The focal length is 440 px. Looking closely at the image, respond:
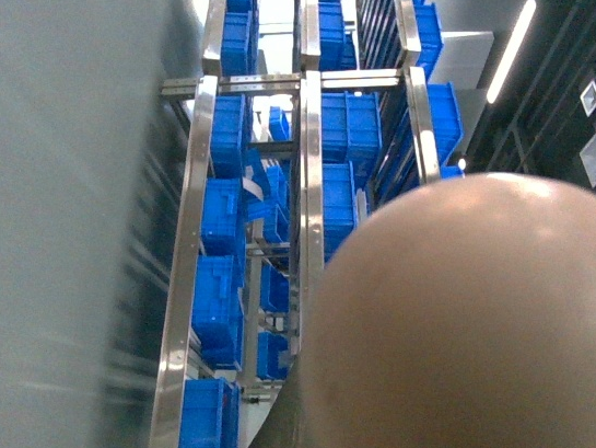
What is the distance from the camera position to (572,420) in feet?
0.190

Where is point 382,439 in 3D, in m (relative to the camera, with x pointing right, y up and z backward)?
(0.013, -0.033, -0.066)

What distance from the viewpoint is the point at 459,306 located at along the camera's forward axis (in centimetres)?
6.5

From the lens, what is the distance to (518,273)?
0.065 meters

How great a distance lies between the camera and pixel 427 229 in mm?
73

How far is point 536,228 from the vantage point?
6.9 centimetres

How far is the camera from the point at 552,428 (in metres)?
0.058

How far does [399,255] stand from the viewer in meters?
0.073

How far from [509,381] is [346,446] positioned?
2.8cm

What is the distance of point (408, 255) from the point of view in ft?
0.235

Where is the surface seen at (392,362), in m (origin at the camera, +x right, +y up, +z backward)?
(0.014, -0.021, -0.067)

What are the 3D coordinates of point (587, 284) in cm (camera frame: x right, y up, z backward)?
(4.3, -0.9, -6.3)

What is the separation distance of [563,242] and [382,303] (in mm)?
30

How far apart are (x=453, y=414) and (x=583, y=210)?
1.58 inches

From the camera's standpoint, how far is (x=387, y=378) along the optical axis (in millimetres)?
67

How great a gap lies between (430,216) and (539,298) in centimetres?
2.2

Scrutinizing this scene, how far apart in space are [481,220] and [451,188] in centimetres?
1.1

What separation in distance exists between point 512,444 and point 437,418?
10mm
